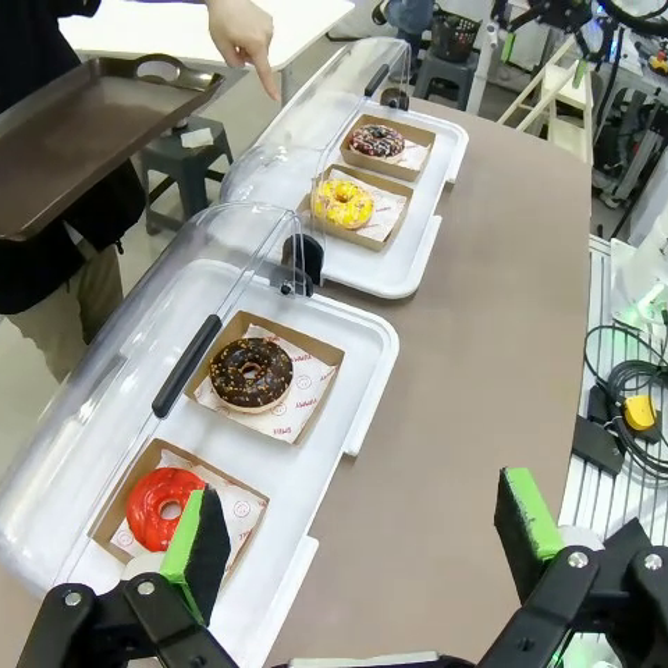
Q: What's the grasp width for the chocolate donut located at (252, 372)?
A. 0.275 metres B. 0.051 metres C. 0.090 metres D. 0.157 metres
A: C
